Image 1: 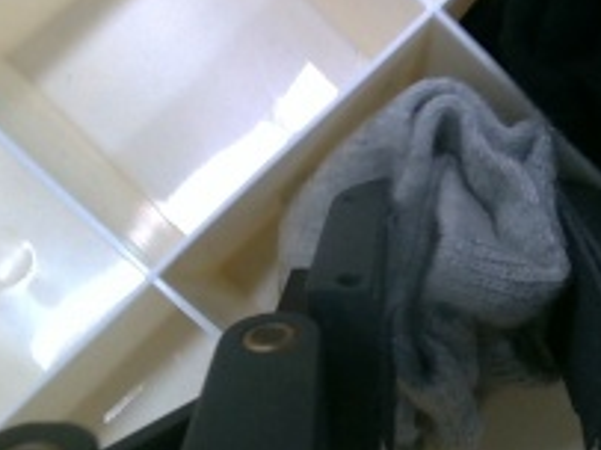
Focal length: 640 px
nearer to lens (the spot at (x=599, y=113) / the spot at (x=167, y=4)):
the spot at (x=599, y=113)
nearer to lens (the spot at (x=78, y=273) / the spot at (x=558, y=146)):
the spot at (x=558, y=146)
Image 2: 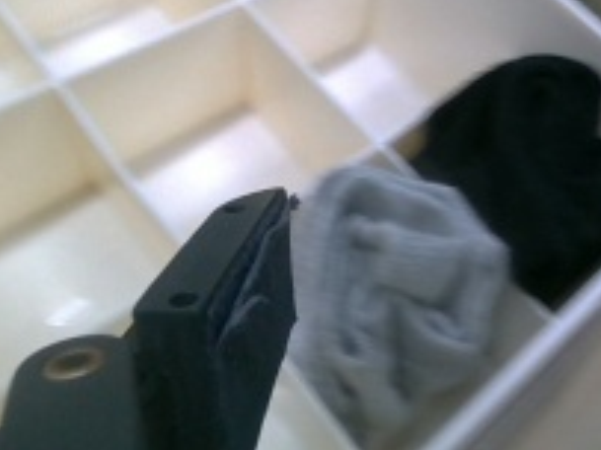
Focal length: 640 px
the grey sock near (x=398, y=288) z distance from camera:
135 millimeters
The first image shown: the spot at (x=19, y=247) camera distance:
143 millimeters
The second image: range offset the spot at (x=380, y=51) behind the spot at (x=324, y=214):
98 millimeters
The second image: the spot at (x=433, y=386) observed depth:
145 millimeters
